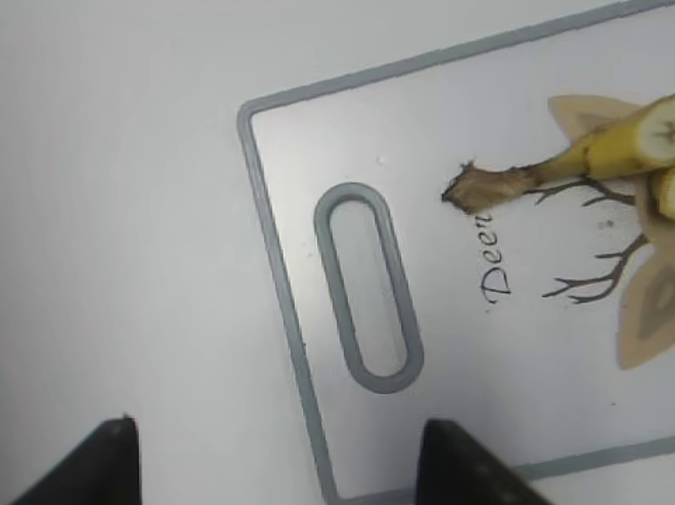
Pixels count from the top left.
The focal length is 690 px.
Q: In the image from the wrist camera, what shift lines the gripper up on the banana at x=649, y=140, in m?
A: right: 0.17 metres, then up: 0.03 metres
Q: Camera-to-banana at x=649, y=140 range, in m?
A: 0.31 metres
